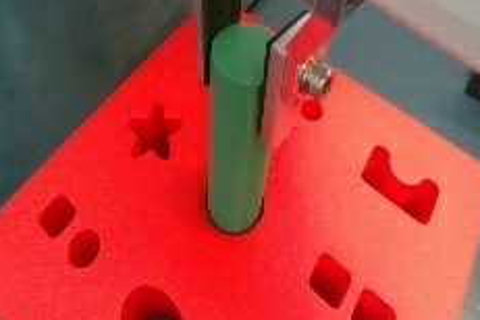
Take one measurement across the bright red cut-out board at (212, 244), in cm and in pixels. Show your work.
Actual span ≈ 25.2 cm
Edges: (19, 193), (461, 311)
Span in the image = √((461 − 19)² + (311 − 193)²) = 457 px
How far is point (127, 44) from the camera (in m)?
0.265
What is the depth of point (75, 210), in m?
0.201
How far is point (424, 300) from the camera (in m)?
0.167
